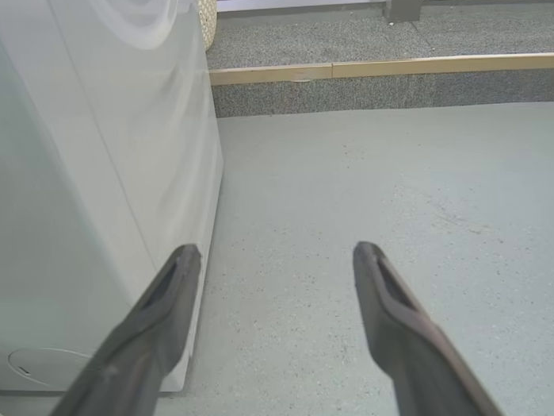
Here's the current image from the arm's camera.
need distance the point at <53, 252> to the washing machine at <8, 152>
7.9cm
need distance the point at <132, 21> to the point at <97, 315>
23.0cm
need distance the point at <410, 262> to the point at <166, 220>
35.0cm
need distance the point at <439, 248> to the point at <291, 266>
21.6cm
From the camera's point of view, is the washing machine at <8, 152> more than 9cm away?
Yes
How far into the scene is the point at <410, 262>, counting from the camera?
54.8cm
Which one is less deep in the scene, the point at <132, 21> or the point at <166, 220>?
The point at <132, 21>
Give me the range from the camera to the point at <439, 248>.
56.3cm
